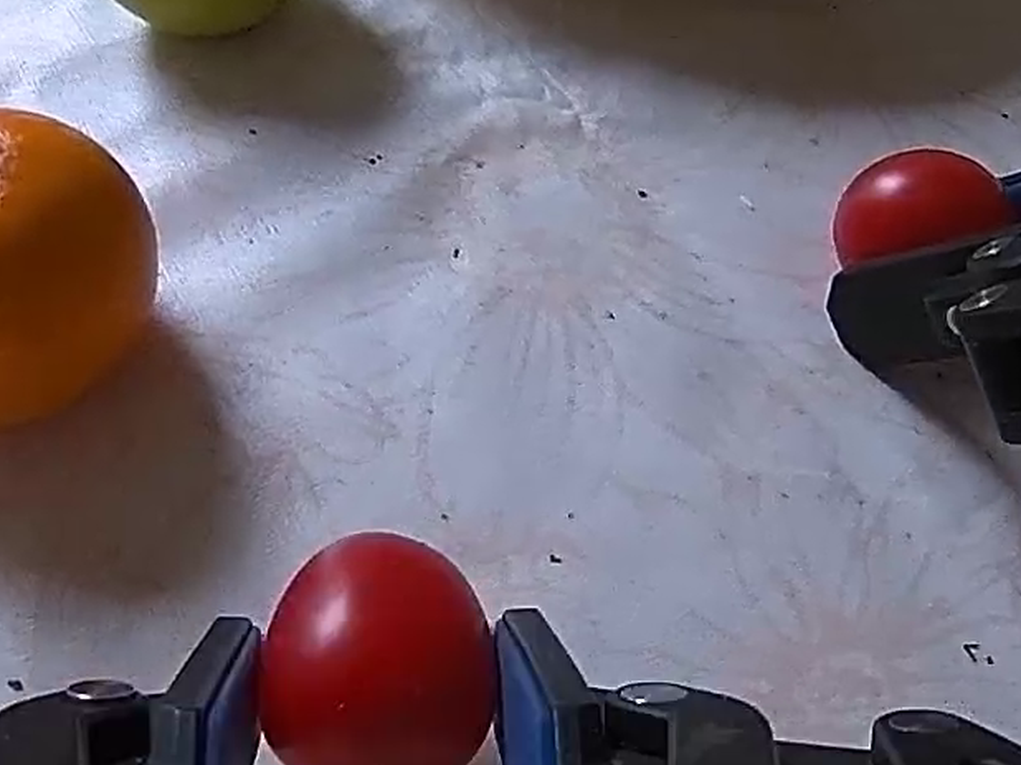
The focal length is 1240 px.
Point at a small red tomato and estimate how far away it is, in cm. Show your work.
Pixel: (377, 678)
Opposite edges: (260, 664), (494, 664)
Span in pixels = 494 - 260 = 234 px
Physical span ~ 2.7 cm
Distance from the camera = focal length * physical span / span in pixels = 1240 * 2.7 / 234 = 14.3 cm
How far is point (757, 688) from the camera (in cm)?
17.7
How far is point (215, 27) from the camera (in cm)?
27.2
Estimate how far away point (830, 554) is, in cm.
19.0
